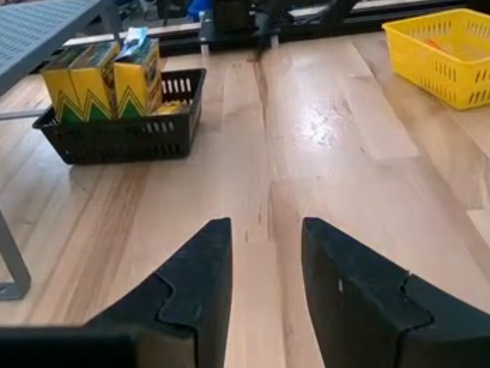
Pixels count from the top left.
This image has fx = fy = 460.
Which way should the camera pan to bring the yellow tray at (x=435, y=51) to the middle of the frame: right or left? Right.
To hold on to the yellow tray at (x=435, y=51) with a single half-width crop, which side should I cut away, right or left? Left.
